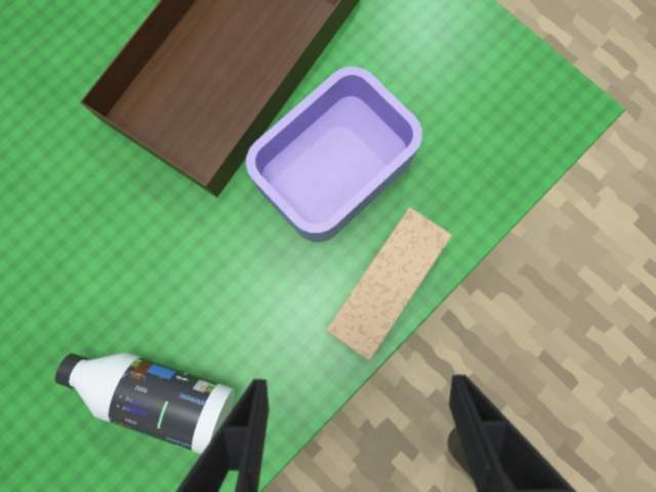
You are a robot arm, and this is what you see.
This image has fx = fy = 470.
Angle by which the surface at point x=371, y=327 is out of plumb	90 degrees
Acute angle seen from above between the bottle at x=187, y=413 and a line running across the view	18 degrees
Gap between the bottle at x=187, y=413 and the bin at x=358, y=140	162 millimeters
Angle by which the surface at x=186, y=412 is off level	10 degrees
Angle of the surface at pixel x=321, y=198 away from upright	90 degrees
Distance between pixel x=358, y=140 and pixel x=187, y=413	315 millimeters
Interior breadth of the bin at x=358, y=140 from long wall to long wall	96 millimeters
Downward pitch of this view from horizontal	81 degrees
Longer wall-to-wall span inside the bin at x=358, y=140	140 millimeters
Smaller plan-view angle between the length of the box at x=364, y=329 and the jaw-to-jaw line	54 degrees
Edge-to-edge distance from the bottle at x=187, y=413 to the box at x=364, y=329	103 millimeters
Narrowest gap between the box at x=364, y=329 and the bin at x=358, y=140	34 millimeters
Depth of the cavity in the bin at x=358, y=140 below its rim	45 millimeters
